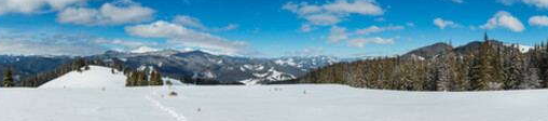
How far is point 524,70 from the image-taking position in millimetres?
57528

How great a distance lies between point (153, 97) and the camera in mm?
22074

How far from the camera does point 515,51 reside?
6462 centimetres

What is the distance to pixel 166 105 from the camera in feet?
59.9

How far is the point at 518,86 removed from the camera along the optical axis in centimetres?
5713

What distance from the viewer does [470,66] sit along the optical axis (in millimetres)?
65669

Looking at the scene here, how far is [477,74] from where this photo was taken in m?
57.4
